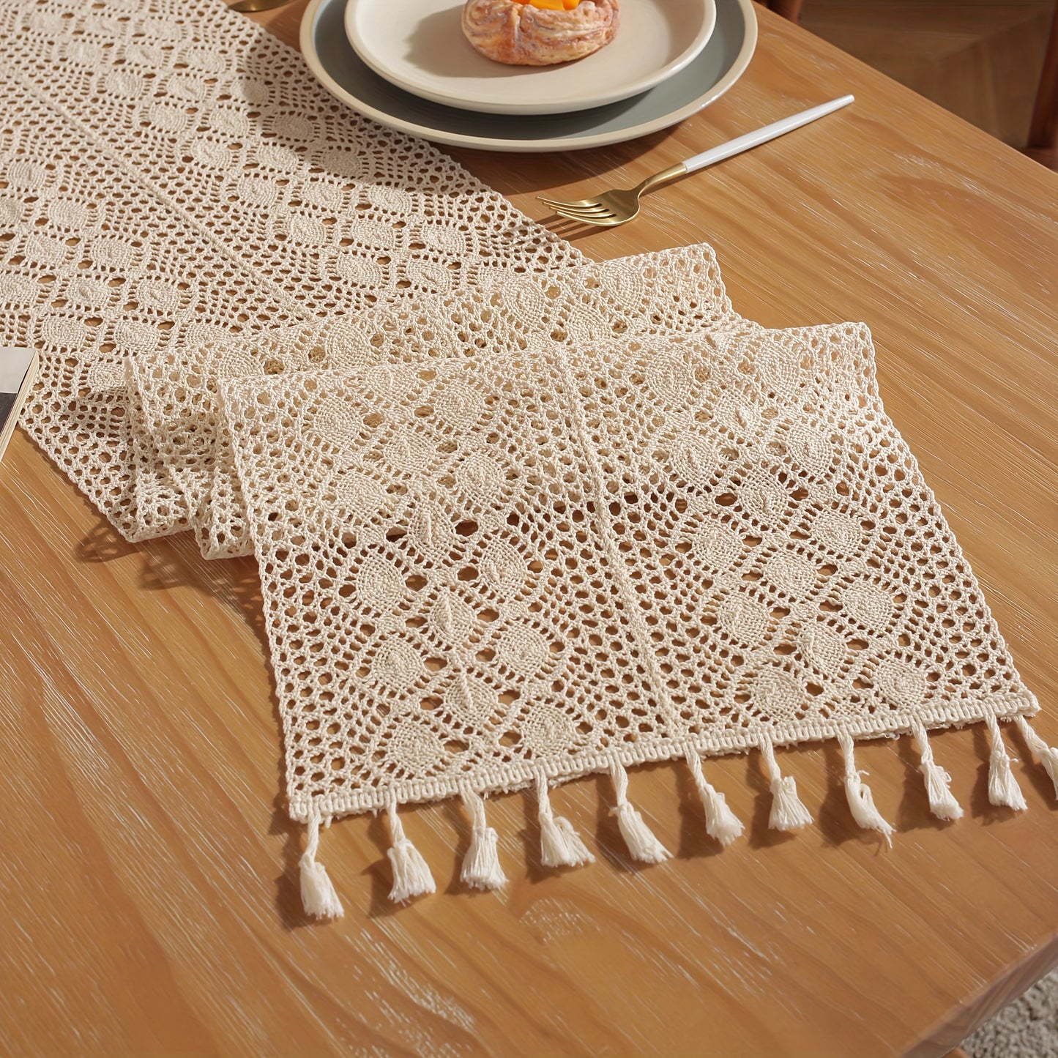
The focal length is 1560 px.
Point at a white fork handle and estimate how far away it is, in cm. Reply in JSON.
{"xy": [764, 133], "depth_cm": 85.7}
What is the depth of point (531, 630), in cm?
64.6
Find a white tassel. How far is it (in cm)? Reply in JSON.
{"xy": [861, 794], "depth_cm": 60.6}
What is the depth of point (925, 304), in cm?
77.5
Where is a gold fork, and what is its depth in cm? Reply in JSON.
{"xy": [630, 199], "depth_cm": 81.9}
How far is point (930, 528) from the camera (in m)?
0.676
